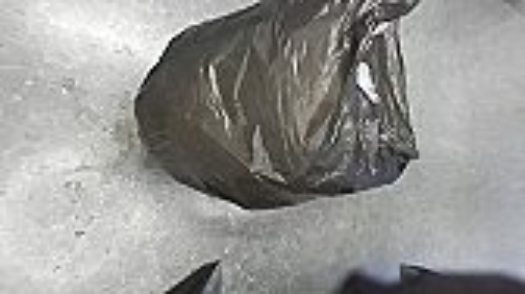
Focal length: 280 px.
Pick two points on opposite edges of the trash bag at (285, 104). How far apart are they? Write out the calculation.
Real span ≈ 37.4 cm
Endpoints: (135, 104), (404, 104)
Span in the image = 404 - 135 = 269 px
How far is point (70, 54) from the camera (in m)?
0.393
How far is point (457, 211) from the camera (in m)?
0.797
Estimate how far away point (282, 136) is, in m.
0.263
